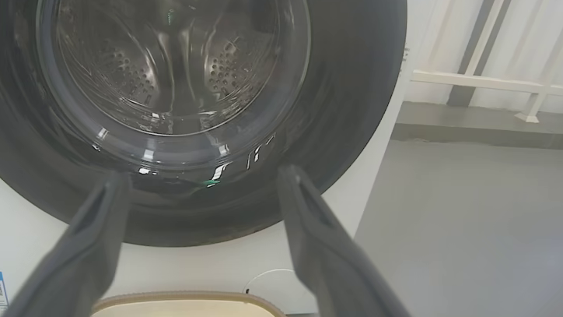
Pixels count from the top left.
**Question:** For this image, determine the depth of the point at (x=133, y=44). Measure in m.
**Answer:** 0.423 m

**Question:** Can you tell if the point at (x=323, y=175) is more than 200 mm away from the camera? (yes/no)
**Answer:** yes

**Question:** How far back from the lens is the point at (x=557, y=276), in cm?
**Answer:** 97.6 cm

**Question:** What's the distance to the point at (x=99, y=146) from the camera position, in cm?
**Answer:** 43.4 cm

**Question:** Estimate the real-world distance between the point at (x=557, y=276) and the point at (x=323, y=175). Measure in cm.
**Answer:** 77.7 cm

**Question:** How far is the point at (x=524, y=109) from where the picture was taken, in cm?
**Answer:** 169.7 cm

